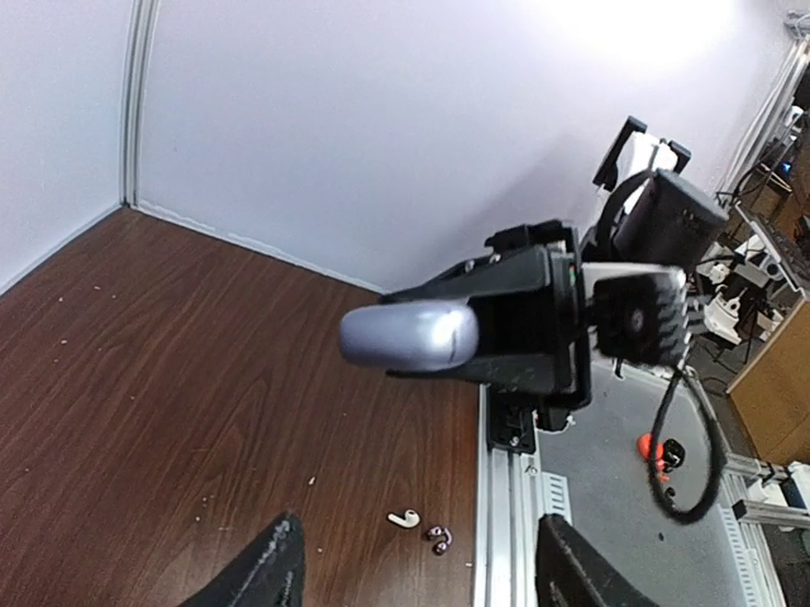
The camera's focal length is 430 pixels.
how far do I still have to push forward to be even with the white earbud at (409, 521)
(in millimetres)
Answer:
217 mm.
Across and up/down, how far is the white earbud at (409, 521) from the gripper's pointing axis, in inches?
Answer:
0.4 in to the left, 10.6 in down.
